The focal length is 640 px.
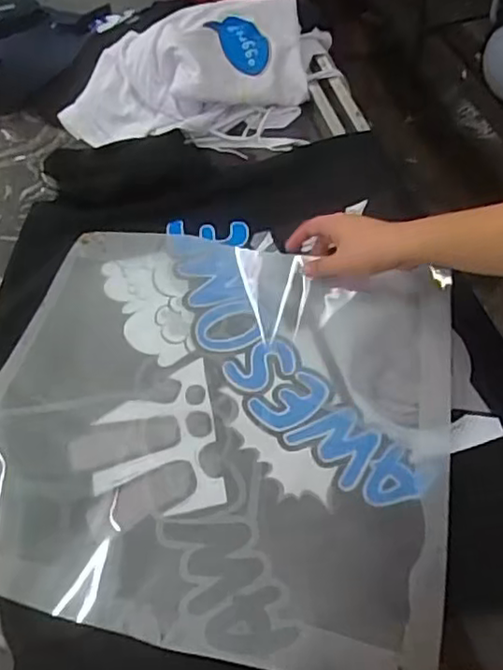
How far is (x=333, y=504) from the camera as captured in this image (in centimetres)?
60.5

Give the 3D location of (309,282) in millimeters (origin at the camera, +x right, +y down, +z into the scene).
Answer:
(63, -58, 704)

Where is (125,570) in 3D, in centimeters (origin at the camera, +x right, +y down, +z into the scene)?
(-11.0, 20.3, 57.2)

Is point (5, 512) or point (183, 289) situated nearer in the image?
point (5, 512)

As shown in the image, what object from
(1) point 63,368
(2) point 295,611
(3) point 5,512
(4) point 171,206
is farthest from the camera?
(4) point 171,206

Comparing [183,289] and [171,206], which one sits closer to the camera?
[183,289]

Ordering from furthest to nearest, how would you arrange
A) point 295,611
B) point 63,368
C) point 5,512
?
1. point 63,368
2. point 5,512
3. point 295,611

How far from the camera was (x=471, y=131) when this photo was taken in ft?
7.10

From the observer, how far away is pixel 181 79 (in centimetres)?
82.8

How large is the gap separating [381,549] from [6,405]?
389mm

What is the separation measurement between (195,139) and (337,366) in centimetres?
40.5

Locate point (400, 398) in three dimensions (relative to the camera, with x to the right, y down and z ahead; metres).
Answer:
(0.146, 0.061, 0.652)

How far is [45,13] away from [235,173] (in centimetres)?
49.0

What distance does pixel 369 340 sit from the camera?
0.68 metres

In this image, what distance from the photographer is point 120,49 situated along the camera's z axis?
891 millimetres

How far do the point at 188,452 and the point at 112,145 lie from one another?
1.531 ft

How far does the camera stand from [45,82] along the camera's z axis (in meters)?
0.96

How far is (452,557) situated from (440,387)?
0.16m

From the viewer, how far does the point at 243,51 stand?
2.900ft

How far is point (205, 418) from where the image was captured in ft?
2.16

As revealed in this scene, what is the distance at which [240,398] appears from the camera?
672 millimetres

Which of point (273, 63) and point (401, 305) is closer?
point (401, 305)

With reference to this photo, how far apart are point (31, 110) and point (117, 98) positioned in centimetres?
16.5
